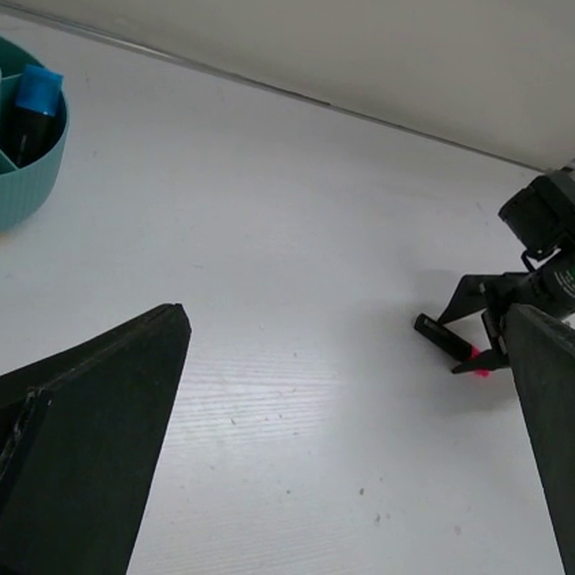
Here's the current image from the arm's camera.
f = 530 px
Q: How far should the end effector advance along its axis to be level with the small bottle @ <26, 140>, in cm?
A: The small bottle @ <26, 140> is 23.5 cm ahead.
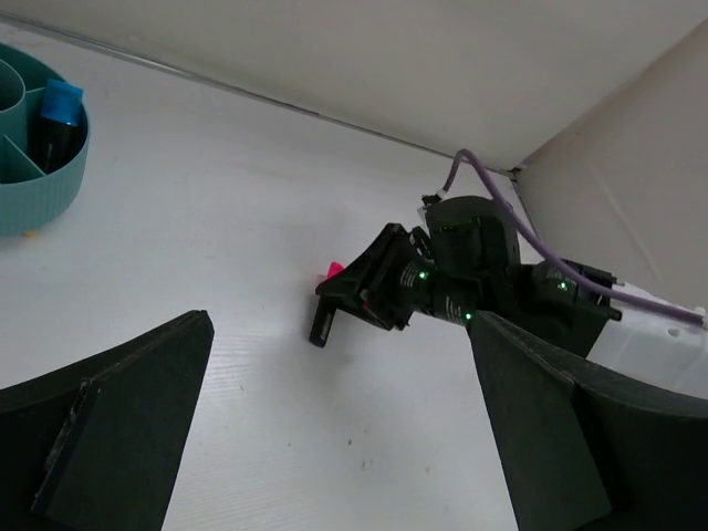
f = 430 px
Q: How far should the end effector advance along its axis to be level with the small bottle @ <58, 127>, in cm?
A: The small bottle @ <58, 127> is 23.9 cm ahead.
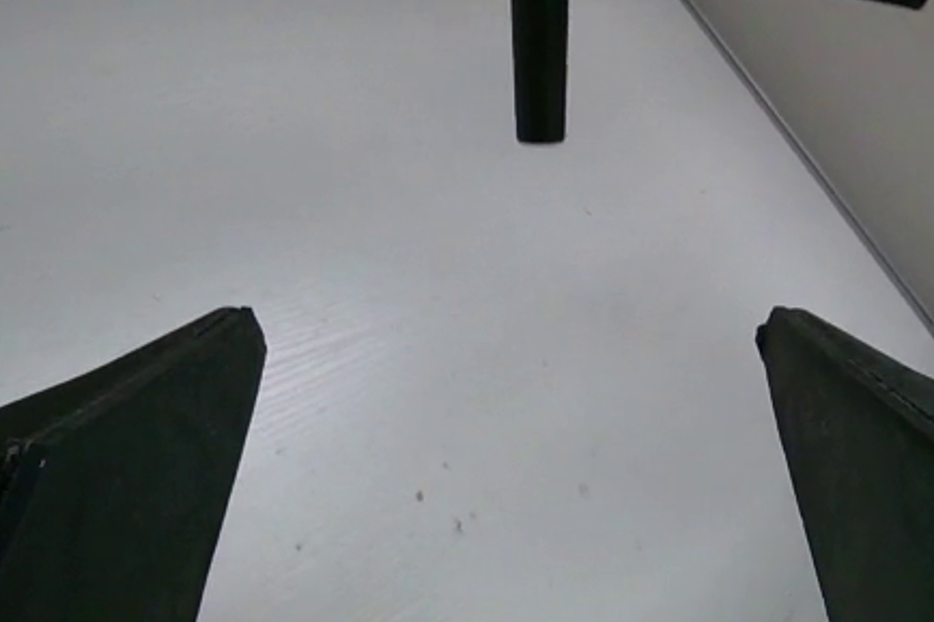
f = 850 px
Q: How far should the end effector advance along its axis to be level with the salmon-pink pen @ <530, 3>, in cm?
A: The salmon-pink pen @ <530, 3> is 7.4 cm ahead.
